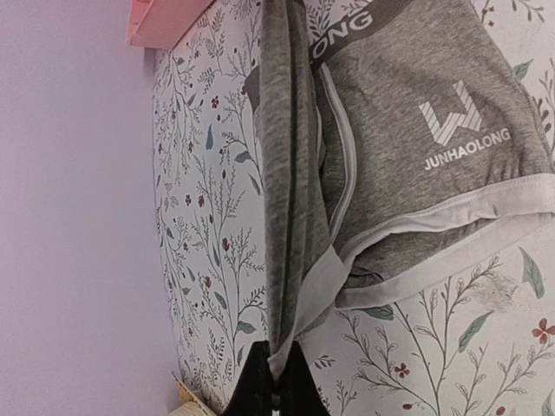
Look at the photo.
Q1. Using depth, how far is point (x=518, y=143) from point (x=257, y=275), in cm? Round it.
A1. Around 25 centimetres, point to point.

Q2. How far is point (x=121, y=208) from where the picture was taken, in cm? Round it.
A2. Depth: 47 centimetres.

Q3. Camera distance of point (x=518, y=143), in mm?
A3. Approximately 120 millimetres.

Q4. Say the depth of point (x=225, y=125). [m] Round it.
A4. Close to 0.33 metres.

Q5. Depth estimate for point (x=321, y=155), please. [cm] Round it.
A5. 22 centimetres from the camera.

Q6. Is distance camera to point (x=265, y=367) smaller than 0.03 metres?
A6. no

